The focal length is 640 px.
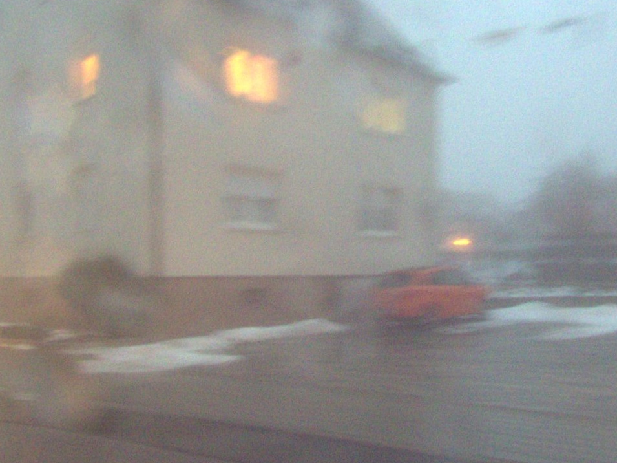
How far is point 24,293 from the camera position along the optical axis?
17.7 meters

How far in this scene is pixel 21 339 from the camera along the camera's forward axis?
13.2 metres

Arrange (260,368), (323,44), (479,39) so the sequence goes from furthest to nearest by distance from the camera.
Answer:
1. (260,368)
2. (323,44)
3. (479,39)

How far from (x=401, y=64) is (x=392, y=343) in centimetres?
1337

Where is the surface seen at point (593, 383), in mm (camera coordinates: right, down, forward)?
(3479, 1804, 7602)

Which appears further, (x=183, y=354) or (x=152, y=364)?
(x=183, y=354)

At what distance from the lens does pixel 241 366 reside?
34.0 ft

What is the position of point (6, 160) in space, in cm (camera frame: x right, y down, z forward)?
(-826, -186, 1832)

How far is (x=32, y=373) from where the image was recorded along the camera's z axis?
33.2ft

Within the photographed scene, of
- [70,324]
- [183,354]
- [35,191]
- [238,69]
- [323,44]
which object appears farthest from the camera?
[35,191]

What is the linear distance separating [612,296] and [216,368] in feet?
41.8

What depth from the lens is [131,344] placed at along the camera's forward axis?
42.0 feet

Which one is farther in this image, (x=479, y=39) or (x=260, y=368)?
(x=260, y=368)

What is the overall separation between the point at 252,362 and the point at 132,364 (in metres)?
1.98

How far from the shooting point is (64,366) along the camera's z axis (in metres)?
10.6

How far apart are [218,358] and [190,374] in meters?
1.36

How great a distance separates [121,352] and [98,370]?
1.15m

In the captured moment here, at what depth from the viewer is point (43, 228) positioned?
1645 centimetres

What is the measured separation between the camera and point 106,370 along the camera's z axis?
10340 millimetres

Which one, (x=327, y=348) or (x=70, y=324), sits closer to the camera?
(x=327, y=348)

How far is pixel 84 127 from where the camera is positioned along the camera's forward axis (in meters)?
2.16

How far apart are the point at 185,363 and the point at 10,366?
9.21 ft

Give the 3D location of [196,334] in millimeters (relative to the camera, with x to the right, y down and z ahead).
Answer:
(-2367, 2145, 13787)
